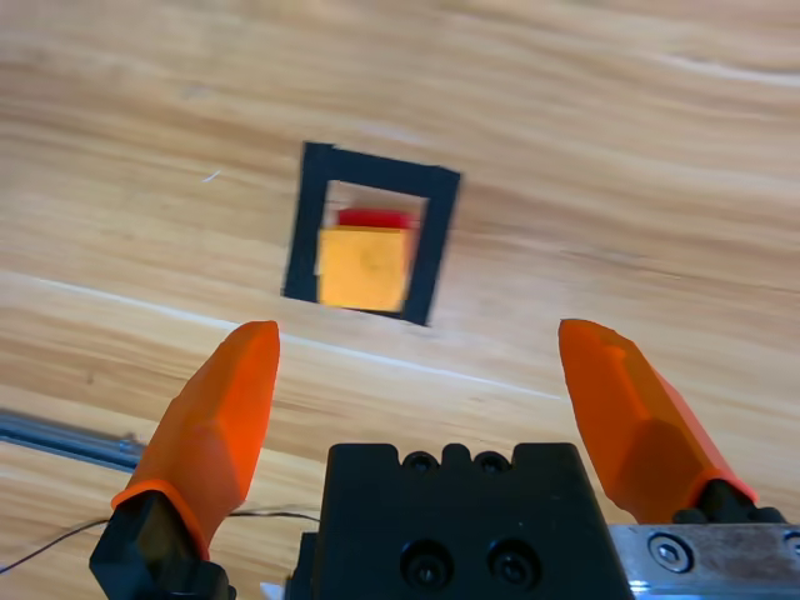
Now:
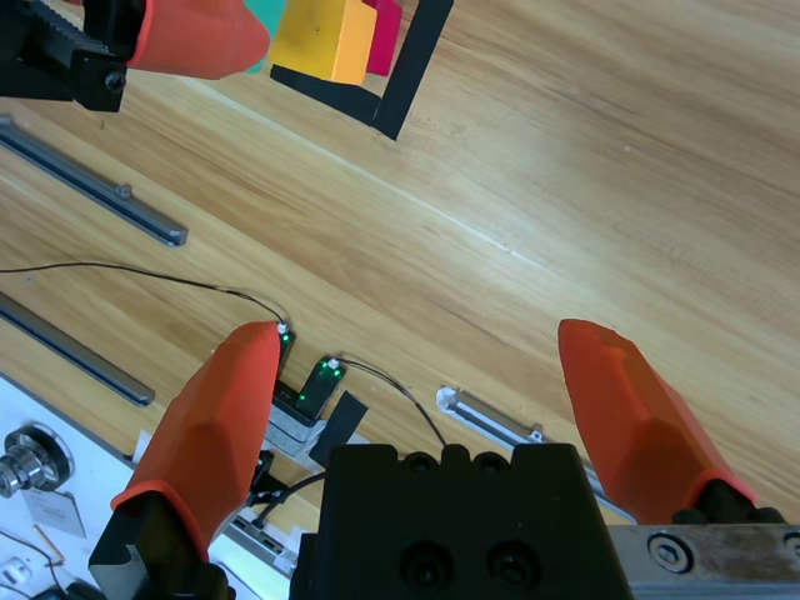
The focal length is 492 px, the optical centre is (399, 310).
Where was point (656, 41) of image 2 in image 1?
[647, 199]
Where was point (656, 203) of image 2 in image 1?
[684, 324]
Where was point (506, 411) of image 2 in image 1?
hidden
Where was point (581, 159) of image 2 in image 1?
[609, 304]
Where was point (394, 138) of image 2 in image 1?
[425, 324]
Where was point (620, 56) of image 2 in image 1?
[620, 215]
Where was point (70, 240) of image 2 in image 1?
[60, 510]
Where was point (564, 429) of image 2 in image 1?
hidden
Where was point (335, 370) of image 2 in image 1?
hidden
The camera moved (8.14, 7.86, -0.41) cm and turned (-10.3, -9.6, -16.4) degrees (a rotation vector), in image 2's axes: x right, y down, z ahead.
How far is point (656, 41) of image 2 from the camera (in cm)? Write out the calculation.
Same point in image 1: (647, 199)
Lens distortion: small
Corrected for the turn = (647, 199) rotated by (10.3, 9.6, 16.4) degrees = (816, 186)
Disparity in x = 816 − 656 = 160 px
Pixels from centre = 816 − 399 = 417 px
Depth = (focal length × move right − pixels from centre × move ahead) ÷ disparity = (492 × 8.14 − 417 × (-0.41)) ÷ 160 = (4004.88 − (-170.97)) ÷ 160 = 4175.85 ÷ 160 = 26.1 cm
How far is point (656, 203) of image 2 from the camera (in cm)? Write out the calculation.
Same point in image 1: (684, 324)
Lens distortion: small
Corrected for the turn = (684, 324) rotated by (10.3, 9.6, 16.4) degrees = (800, 335)
Disparity in x = 800 − 656 = 144 px
Pixels from centre = 800 − 399 = 401 px
Depth = (focal length × move right − pixels from centre × move ahead) ÷ disparity = (492 × 8.14 − 401 × (-0.41)) ÷ 144 = (4004.88 − (-164.41)) ÷ 144 = 4169.29 ÷ 144 = 29.0 cm
